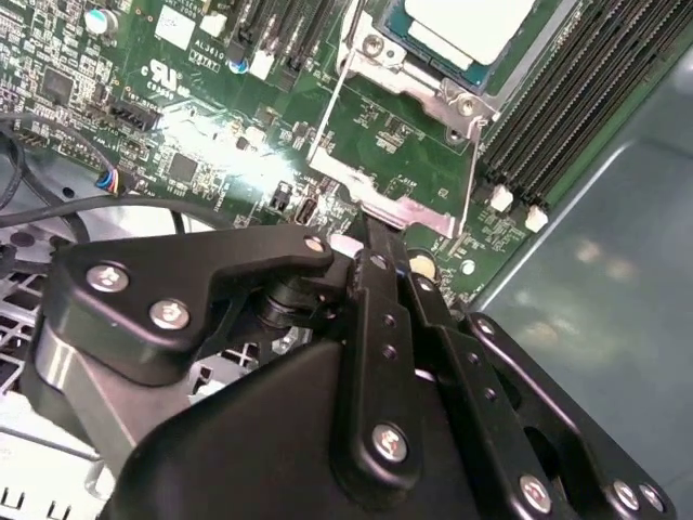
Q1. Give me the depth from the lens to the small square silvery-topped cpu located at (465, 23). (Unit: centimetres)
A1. About 16.4 centimetres

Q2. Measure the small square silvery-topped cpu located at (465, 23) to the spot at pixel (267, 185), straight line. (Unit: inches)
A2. About 4.2 inches

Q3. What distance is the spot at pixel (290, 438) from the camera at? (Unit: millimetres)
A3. About 64 millimetres

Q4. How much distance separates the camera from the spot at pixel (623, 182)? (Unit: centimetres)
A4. About 18.0 centimetres

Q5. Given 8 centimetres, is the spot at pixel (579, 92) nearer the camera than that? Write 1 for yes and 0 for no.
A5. 0

